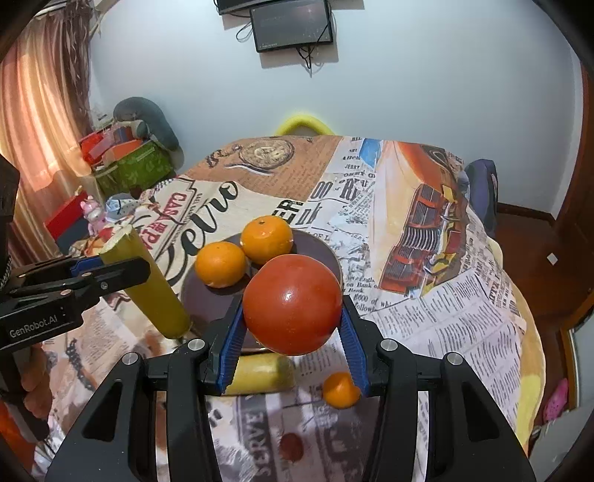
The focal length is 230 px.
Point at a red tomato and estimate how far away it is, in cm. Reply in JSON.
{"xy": [293, 297], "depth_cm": 9.1}
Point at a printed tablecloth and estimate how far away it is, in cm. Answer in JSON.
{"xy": [446, 315], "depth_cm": 20.1}
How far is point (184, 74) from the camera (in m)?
1.03
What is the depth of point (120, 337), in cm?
23.3
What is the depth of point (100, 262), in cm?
13.7
